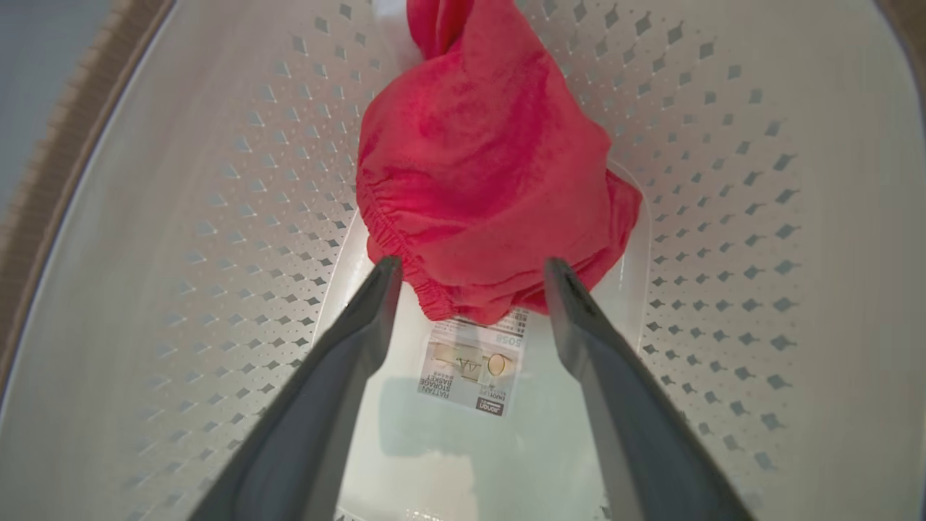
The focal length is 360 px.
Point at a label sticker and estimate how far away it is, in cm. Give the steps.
Position in the image: (471, 359)
Edge pixels: (428, 340), (519, 366)
Size in the image = √((519 - 428)² + (366 - 340)²) = 95 px
Physical size ≈ 5.9 cm
Distance from the camera = focal length × physical size / size in the image = 360 × 5.9 / 95 = 22.4 cm
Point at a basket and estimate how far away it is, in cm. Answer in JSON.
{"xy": [772, 386], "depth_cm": 13.3}
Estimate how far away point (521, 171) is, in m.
0.141
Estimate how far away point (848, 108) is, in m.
0.109
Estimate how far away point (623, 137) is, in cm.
19.7
